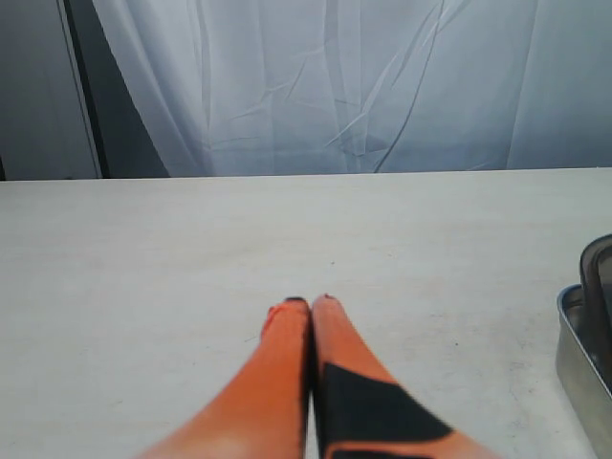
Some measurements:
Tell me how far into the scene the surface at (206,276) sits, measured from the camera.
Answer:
0.475 m
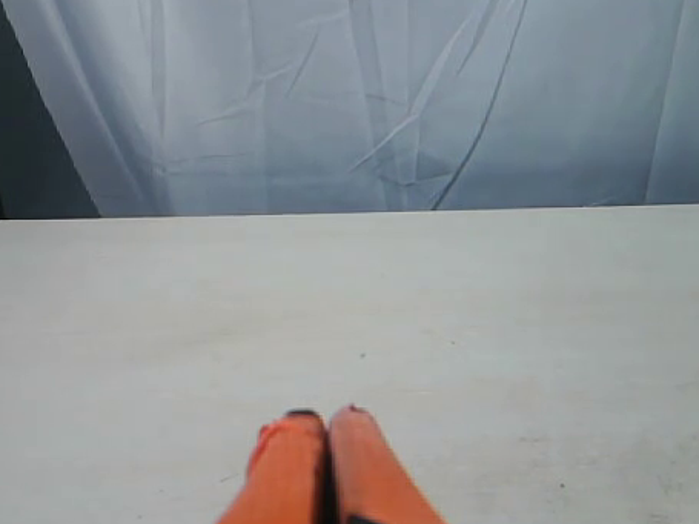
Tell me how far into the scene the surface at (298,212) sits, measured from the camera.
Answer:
0.790 m
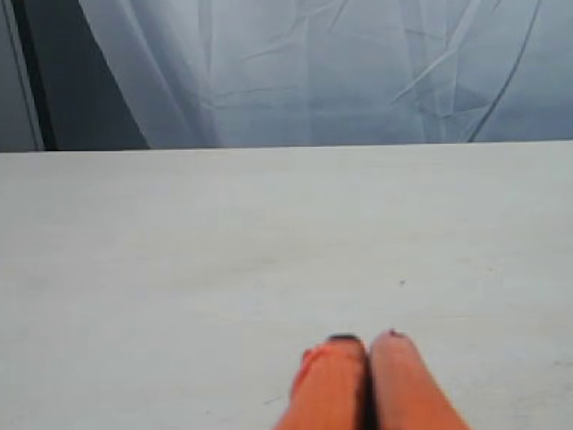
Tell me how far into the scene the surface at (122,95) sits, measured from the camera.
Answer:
0.847 m
